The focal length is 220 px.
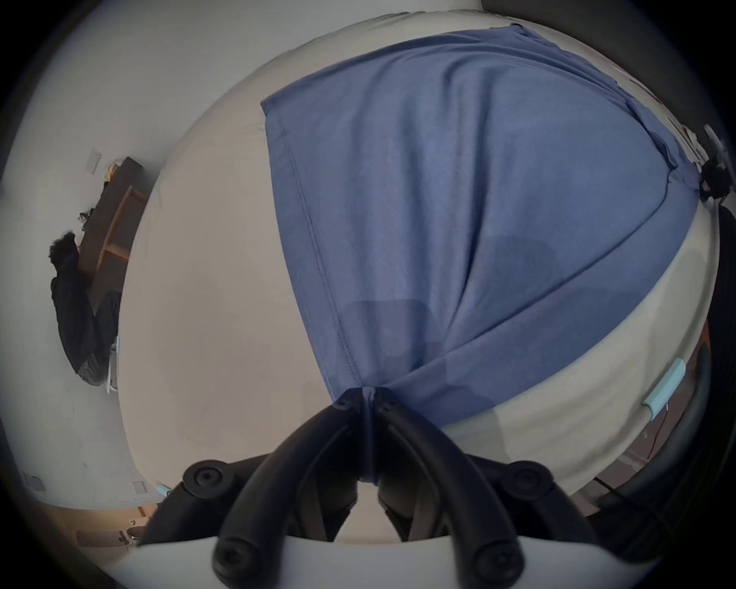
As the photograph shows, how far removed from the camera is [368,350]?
4.73 inches

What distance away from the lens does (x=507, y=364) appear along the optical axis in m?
0.101

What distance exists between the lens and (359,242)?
135 mm

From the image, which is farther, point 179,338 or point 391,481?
point 179,338

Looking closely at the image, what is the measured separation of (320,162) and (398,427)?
7.64 inches

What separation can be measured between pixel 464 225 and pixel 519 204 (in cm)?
4.3

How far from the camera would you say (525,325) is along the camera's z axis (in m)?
0.099

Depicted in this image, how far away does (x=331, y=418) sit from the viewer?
7.8cm

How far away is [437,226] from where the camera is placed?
124 millimetres

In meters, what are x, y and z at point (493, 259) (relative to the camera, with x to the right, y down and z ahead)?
(0.071, -0.020, 0.109)

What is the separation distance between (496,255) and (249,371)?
184mm

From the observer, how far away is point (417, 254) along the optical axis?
0.124 meters

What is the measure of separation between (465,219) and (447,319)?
0.060 m

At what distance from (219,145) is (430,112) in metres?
0.407

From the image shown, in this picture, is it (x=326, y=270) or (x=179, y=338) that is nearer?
(x=326, y=270)

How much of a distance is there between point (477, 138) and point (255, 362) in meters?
0.230

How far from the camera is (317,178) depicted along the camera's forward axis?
15.8cm

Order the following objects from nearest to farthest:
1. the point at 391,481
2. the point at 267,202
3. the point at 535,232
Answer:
the point at 391,481, the point at 535,232, the point at 267,202

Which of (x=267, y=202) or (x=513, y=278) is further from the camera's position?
(x=267, y=202)

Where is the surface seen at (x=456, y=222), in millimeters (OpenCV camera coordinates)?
(52, -43, 119)

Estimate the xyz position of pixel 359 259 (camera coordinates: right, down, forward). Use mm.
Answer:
(-5, -22, 133)

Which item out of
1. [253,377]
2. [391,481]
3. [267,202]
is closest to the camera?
[391,481]

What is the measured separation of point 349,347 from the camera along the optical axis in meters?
0.123
